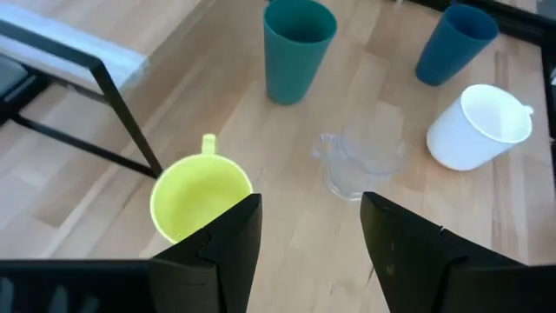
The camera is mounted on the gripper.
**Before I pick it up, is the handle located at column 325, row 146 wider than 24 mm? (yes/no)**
Yes

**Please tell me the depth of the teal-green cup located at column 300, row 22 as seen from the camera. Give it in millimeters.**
Around 360 mm

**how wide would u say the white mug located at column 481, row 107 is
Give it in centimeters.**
Around 7.9 cm

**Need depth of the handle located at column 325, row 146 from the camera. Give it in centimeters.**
Around 38.7 cm

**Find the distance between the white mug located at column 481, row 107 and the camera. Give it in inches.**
Around 14.6 in

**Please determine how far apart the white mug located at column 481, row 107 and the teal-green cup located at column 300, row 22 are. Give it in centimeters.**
Around 26.5 cm

